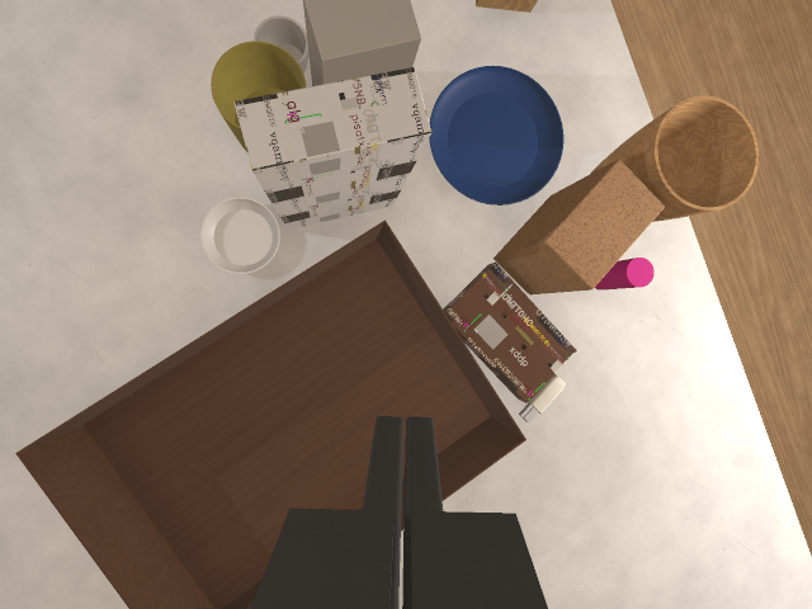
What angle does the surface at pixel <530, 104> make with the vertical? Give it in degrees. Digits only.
71
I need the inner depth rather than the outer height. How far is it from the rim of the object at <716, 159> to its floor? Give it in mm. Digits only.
128
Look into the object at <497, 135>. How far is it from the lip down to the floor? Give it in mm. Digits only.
13
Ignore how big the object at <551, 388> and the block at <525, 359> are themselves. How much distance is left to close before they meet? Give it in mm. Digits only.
5
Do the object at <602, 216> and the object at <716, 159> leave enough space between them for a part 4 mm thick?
yep
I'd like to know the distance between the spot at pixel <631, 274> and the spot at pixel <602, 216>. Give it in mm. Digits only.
94
